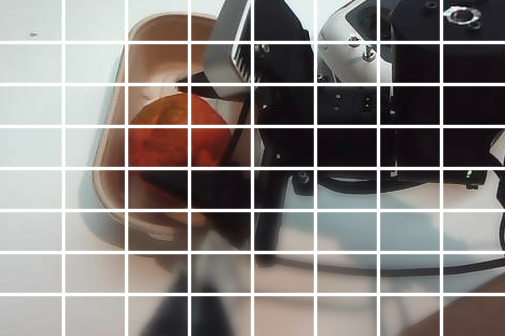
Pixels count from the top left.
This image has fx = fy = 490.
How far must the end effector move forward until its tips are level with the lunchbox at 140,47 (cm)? 30.7
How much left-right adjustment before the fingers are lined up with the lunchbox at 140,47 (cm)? left by 7.7
